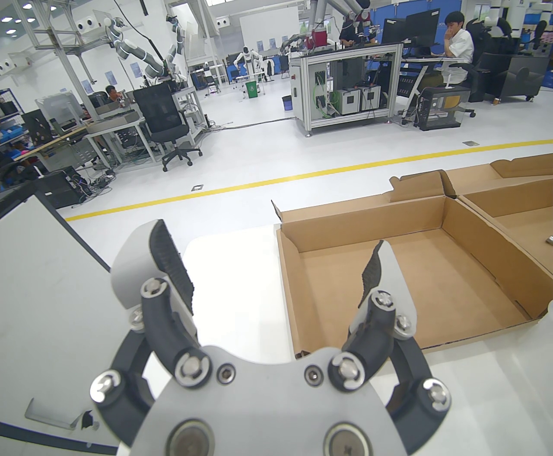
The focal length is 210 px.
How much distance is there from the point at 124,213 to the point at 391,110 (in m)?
3.600

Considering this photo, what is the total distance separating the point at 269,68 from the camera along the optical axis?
594.5cm

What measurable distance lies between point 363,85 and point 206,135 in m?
2.728

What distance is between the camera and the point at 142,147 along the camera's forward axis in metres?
3.504

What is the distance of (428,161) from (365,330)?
97.55 inches

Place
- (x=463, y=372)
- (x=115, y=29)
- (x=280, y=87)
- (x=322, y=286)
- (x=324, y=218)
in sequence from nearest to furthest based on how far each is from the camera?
1. (x=463, y=372)
2. (x=322, y=286)
3. (x=324, y=218)
4. (x=115, y=29)
5. (x=280, y=87)

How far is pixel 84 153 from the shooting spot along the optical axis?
3085 millimetres

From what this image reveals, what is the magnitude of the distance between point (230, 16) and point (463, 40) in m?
5.704

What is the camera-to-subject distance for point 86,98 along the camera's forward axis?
3146 mm

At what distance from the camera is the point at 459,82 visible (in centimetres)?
225.9

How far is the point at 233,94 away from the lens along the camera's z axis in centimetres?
580.9

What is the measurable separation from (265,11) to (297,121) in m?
4.092

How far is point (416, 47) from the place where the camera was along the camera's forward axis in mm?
2344

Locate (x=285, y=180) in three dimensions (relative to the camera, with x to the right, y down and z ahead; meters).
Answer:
(0.161, -0.511, 2.086)

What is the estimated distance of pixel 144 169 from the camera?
3.065 m

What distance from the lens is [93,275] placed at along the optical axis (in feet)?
1.620

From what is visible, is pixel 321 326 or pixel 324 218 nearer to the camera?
pixel 321 326

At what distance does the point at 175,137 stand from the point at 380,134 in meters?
2.675

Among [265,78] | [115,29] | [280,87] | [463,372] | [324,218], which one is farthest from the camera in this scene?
[265,78]

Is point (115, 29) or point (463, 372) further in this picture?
point (115, 29)

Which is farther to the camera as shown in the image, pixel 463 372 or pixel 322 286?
pixel 322 286

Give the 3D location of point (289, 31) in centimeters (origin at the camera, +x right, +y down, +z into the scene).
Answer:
(53.4, -530.4, 519.4)

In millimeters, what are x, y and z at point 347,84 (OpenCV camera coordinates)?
(1099, -2076, 2835)
